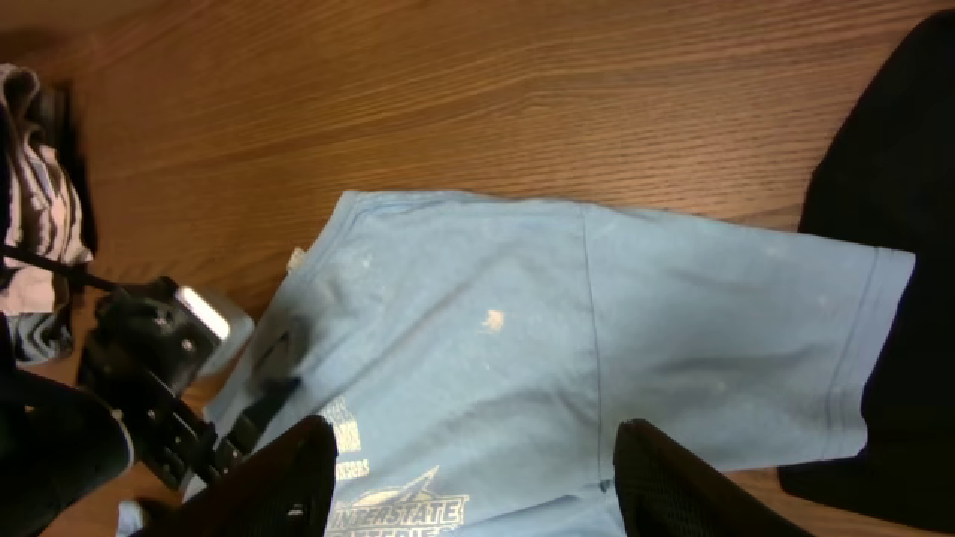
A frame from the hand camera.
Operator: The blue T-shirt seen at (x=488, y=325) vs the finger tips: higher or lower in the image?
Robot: higher
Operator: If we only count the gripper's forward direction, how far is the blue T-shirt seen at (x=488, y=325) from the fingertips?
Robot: 213 millimeters
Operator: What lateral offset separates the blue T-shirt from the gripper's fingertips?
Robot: 9 millimeters right
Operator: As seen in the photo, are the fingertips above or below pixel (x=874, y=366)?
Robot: below
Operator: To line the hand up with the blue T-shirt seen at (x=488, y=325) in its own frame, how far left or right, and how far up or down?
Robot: 9 millimeters right, 103 millimeters down
